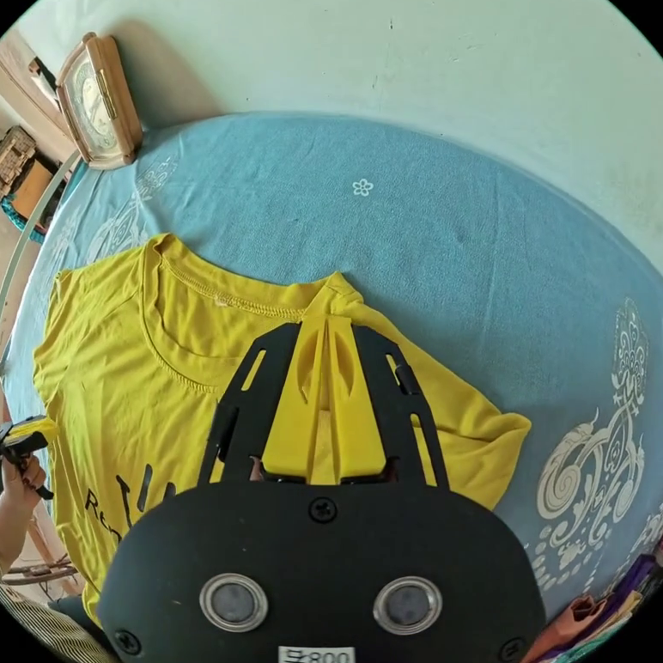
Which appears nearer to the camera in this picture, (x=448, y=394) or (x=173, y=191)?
(x=448, y=394)

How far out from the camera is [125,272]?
294mm

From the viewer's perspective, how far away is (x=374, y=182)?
255 millimetres

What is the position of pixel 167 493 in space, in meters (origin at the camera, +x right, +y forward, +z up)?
(-0.205, 0.221, -0.207)

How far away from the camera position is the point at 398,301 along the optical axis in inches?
8.96

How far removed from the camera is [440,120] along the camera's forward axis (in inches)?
9.83

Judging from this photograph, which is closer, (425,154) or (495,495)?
(495,495)

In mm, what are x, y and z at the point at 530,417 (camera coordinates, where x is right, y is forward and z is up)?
(201, 186, -88)

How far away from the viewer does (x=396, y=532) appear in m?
0.042

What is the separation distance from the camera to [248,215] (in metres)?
0.277

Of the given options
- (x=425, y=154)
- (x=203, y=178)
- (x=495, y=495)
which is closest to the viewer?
(x=495, y=495)

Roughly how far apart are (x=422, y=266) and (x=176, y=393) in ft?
1.017

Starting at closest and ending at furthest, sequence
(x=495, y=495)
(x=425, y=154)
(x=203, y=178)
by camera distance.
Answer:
(x=495, y=495)
(x=425, y=154)
(x=203, y=178)

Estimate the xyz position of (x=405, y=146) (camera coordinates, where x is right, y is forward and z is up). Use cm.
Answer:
(10.2, 25.8, 24.7)

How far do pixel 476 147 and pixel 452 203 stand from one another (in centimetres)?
13.5

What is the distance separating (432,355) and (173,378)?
0.289 m

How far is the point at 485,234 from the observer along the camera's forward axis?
224mm

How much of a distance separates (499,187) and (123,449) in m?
0.622

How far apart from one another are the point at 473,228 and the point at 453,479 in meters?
0.256

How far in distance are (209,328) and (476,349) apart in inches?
11.09

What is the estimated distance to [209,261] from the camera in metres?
0.273

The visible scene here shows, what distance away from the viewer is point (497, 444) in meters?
0.173
